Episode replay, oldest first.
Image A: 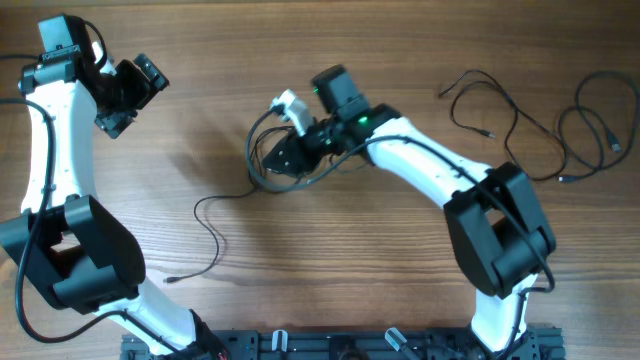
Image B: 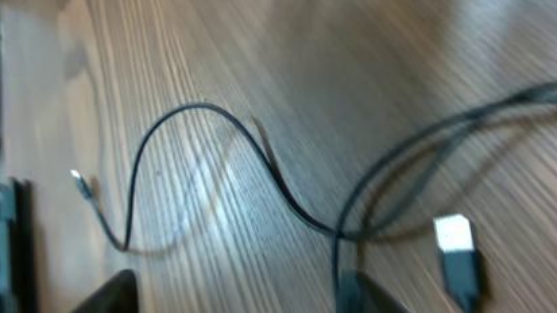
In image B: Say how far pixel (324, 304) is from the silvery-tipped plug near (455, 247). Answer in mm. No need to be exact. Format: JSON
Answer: {"estimate_mm": 67}
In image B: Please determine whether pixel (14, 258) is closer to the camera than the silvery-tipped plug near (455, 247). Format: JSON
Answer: {"estimate": false}
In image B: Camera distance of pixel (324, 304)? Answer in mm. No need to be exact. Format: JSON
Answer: {"estimate_mm": 212}
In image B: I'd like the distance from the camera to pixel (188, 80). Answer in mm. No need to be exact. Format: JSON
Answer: {"estimate_mm": 313}
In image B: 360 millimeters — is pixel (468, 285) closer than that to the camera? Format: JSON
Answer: {"estimate": true}
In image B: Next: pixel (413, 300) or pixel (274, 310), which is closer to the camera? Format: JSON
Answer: {"estimate": "pixel (413, 300)"}
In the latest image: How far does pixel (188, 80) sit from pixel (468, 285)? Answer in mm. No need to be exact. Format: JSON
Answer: {"estimate_mm": 222}
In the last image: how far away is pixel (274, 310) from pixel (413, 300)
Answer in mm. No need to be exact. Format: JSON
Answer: {"estimate_mm": 72}
